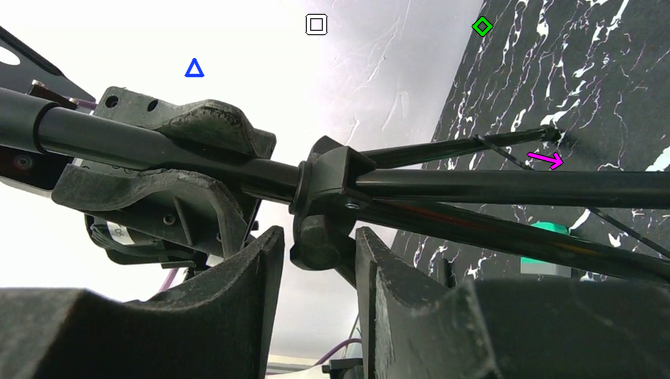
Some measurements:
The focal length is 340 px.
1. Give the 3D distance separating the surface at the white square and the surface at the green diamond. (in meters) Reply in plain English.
As the crow flies, the surface at the white square to the surface at the green diamond is 0.273 m.
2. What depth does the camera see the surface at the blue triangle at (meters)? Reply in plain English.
The surface at the blue triangle is at a depth of 0.560 m.
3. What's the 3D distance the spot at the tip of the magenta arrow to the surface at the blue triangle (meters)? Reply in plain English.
The direct distance between the spot at the tip of the magenta arrow and the surface at the blue triangle works out to 0.539 m.
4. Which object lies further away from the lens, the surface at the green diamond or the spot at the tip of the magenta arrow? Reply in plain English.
From the camera's viewpoint, the farther of the surface at the green diamond and the spot at the tip of the magenta arrow is the surface at the green diamond.
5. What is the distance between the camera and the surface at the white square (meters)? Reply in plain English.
The estimated depth of the surface at the white square from the camera is 0.571 m.
